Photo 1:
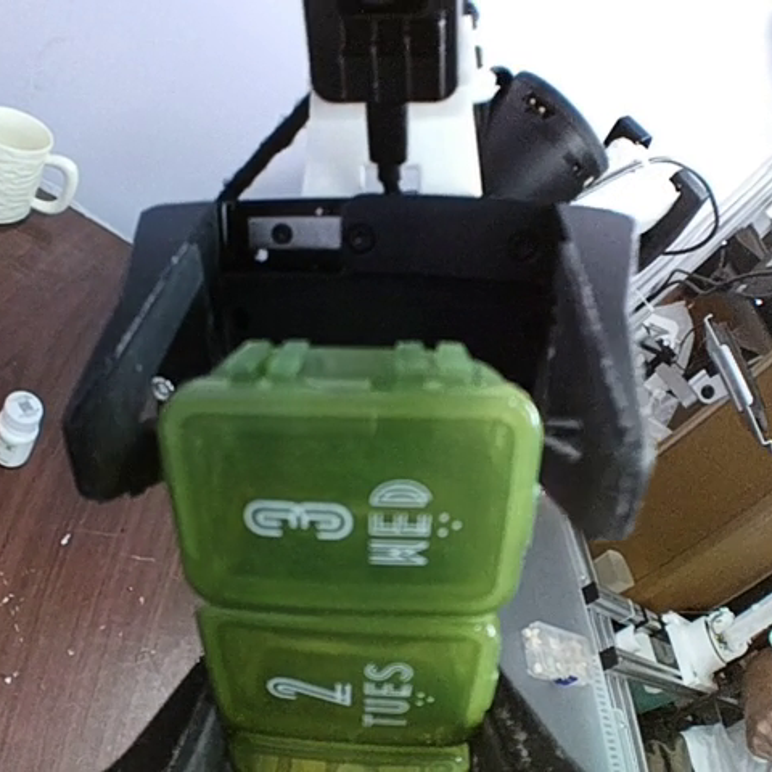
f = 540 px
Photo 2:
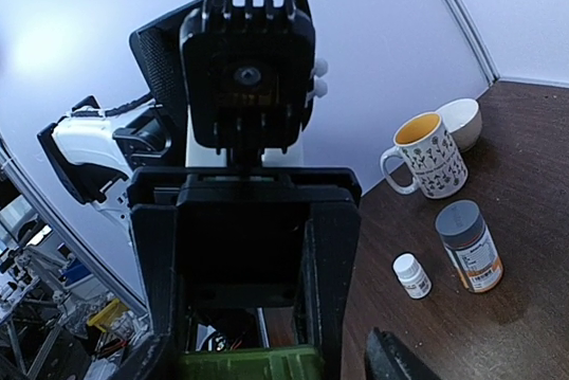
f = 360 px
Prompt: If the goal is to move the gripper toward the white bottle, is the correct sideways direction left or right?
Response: Right

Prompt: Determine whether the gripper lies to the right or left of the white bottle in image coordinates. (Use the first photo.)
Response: Right

